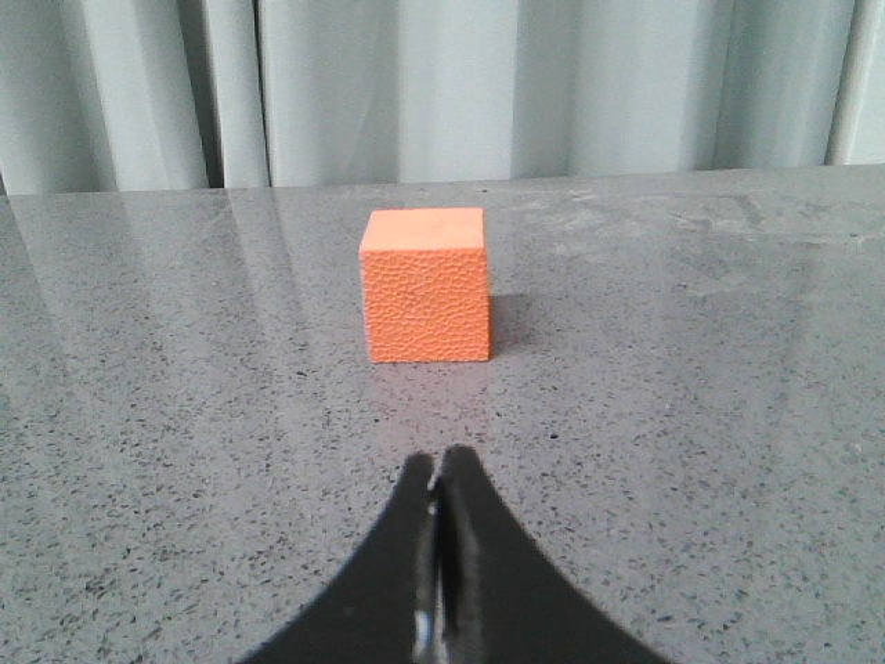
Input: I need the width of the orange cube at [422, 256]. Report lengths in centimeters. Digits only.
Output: 5.8
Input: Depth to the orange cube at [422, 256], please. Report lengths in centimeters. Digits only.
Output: 30.8
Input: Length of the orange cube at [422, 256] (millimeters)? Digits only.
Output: 81
